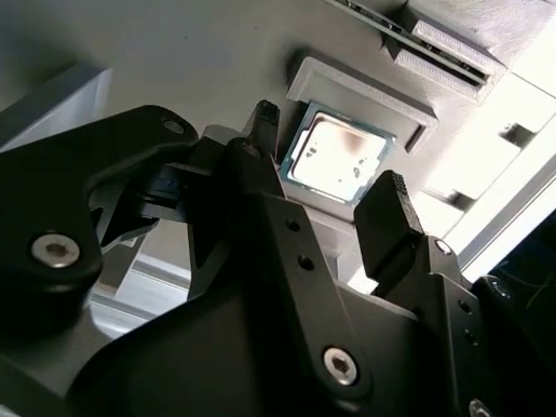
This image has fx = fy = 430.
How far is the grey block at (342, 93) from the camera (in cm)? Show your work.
Actual size ≈ 5.9 cm
Endpoints: (293, 71), (431, 133)
Size in pixels = √((431 − 293)² + (133 − 71)²) = 151 px
Distance from the camera = focal length × actual size ÷ size in pixels = 430 × 5.9 ÷ 151 = 16.8 cm
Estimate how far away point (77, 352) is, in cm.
6.4
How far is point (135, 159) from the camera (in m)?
0.09
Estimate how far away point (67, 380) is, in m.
0.06
